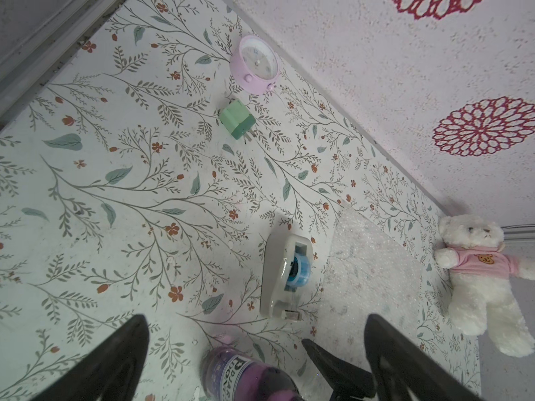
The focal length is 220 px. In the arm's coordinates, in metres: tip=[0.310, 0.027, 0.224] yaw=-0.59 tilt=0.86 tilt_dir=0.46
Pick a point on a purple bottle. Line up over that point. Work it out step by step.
Purple bottle: at (238, 378)
Where the gripper would land: (173, 282)
Offset right in the image: about 0.051 m
Offset up in the image: about -0.076 m
Image right, in the arm's axes = (cos(yaw), sin(yaw)) = (cos(-0.59), sin(-0.59)) = (0.831, -0.556)
Image up, in the arm's axes = (-sin(yaw), cos(yaw)) = (0.556, 0.831)
Move = offset right * image right + offset up * image up = 0.051 * (0.831, -0.556) + (-0.076) * (0.556, 0.831) = (0.000, -0.092) m
Target = tip + move = (0.310, 0.027) + (0.000, -0.092) = (0.310, -0.065) m
Length of the move = sqrt(0.000^2 + (-0.092)^2) = 0.092 m
Lined up to begin with (within 0.02 m)? 0.092 >= 0.02, so no
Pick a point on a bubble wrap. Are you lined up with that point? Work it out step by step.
Bubble wrap: at (372, 274)
Where the gripper would land: (173, 282)
Offset right in the image: about 0.380 m
Offset up in the image: about -0.005 m (measured in the arm's xy plane; from this camera angle, the point appears above the landing spot)
Image right, in the arm's axes = (cos(yaw), sin(yaw)) = (cos(-0.59), sin(-0.59)) = (0.831, -0.556)
Image up, in the arm's axes = (-sin(yaw), cos(yaw)) = (0.556, 0.831)
Move = offset right * image right + offset up * image up = 0.380 * (0.831, -0.556) + (-0.005) * (0.556, 0.831) = (0.313, -0.215) m
Target = tip + move = (0.310, 0.027) + (0.313, -0.215) = (0.623, -0.188) m
Length of the move = sqrt(0.313^2 + (-0.215)^2) = 0.380 m
Lined up (within 0.02 m)? 0.380 >= 0.02, so no
